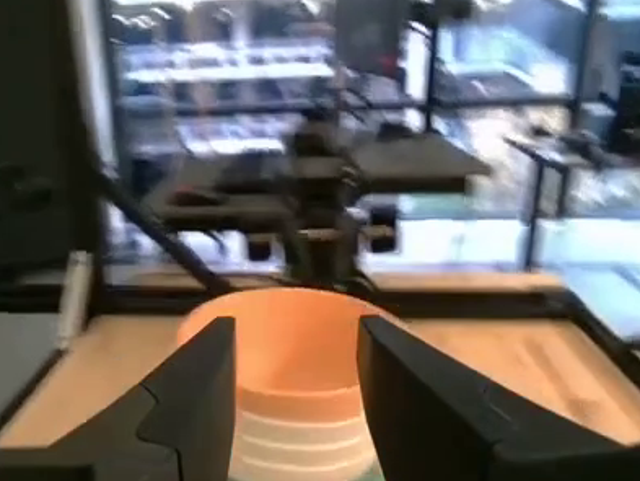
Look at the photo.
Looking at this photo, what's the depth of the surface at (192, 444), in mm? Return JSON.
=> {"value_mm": 62}
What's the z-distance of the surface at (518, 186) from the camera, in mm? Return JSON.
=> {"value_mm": 3917}
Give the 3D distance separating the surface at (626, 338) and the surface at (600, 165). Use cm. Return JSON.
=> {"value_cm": 180.7}
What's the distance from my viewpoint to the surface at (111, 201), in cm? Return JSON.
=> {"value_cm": 76.1}
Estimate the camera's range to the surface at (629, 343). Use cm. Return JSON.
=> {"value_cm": 72.3}
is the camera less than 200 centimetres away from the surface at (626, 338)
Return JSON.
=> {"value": true}
